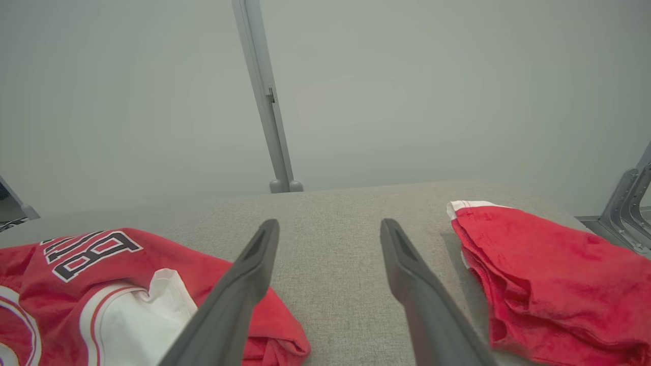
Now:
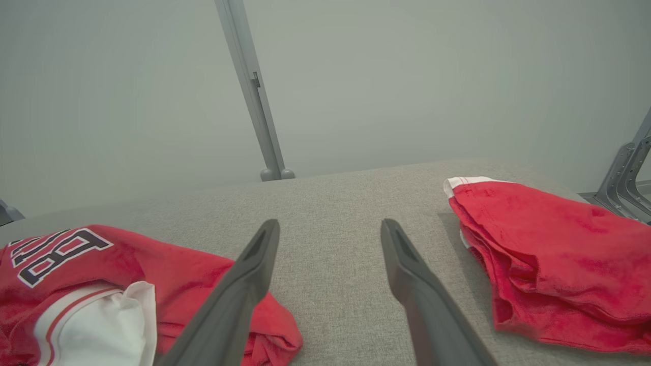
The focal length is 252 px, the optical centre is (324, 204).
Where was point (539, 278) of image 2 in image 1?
[531, 302]
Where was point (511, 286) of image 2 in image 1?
[506, 307]
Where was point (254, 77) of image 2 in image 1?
[269, 93]
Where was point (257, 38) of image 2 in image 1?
[274, 57]
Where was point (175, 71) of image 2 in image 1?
[194, 84]
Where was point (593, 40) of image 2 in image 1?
[597, 70]
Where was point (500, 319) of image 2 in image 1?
[495, 338]
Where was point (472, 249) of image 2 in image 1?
[471, 270]
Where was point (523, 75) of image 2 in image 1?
[528, 101]
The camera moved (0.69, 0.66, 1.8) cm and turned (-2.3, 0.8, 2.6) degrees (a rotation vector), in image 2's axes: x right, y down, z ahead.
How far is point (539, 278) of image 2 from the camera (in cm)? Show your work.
Match in image 1: (531, 302)
Lens distortion: too large to triangulate
Depth ≈ 15.3 cm
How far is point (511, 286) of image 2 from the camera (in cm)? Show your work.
Match in image 1: (506, 307)
Lens distortion: small
With the camera's turn undone = (506, 307) rotated by (2.3, -0.8, -2.6) degrees = (502, 286)
Disparity in x = 502 − 511 = -9 px, too small to triangulate
Depth ≈ 17.3 cm
